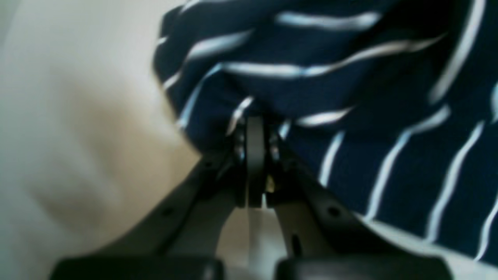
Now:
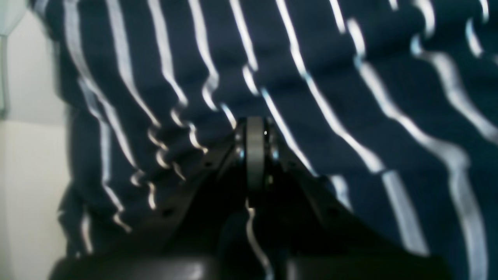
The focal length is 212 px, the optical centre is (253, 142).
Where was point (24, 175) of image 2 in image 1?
out of view
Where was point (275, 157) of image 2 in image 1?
on the gripper
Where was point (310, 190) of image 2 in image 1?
on the gripper
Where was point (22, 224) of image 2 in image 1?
out of view
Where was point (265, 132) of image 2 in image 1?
on the gripper
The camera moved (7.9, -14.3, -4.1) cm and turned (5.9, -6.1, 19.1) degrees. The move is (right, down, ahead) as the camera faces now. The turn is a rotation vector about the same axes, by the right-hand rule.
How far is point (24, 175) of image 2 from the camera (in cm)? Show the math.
Match in image 1: out of view, so can't triangulate
Depth ≈ 22.0 cm
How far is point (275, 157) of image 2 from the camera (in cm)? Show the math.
Match in image 1: it moves with the camera, so can't triangulate
Depth ≈ 9.0 cm
